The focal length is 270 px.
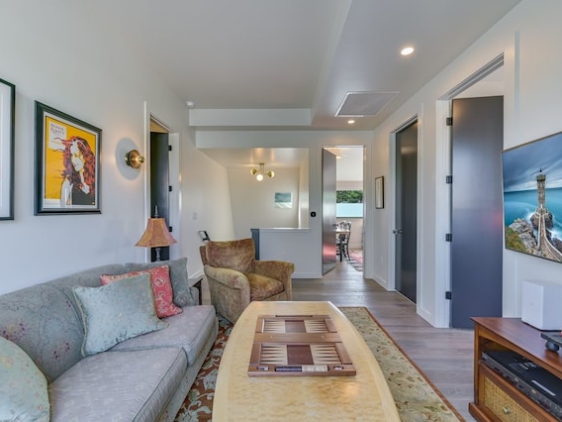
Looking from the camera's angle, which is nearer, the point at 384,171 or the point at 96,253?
the point at 96,253

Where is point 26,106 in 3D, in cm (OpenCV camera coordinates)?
(-147, -60, 158)

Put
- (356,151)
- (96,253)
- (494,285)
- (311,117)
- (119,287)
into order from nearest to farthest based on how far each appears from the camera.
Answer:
1. (119,287)
2. (96,253)
3. (494,285)
4. (311,117)
5. (356,151)

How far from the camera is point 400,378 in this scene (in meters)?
2.01

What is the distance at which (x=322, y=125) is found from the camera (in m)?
4.37

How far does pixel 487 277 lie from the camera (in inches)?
107

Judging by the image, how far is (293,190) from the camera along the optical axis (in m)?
7.53

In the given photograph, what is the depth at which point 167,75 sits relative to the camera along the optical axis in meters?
3.22

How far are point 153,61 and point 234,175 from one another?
15.1 feet

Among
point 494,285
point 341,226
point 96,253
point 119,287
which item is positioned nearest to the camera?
point 119,287

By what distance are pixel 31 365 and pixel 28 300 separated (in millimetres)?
393

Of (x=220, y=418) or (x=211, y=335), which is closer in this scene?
(x=220, y=418)

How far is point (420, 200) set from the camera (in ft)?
10.6

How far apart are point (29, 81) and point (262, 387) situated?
210 cm

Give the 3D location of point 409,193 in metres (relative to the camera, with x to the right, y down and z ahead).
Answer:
(1.75, -0.24, 3.74)

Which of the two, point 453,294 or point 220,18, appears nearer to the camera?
point 220,18

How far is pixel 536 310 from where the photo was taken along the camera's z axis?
1515 mm

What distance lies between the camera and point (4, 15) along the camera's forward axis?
4.75 feet

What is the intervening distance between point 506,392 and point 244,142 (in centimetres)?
435

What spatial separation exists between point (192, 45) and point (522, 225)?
301cm

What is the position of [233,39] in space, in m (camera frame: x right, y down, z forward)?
(-0.44, -1.56, 2.50)

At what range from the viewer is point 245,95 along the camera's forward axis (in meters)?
3.78

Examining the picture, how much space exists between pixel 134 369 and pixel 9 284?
32.1 inches
